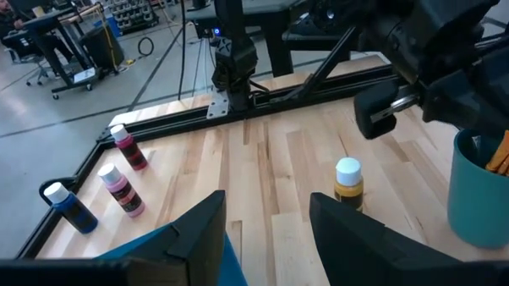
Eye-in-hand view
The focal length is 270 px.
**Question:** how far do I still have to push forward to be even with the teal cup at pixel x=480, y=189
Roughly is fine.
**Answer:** roughly 0.13 m

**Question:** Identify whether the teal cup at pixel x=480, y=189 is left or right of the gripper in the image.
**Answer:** right

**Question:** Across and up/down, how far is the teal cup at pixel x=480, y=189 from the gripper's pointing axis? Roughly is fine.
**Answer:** 0.21 m right and 0.06 m down

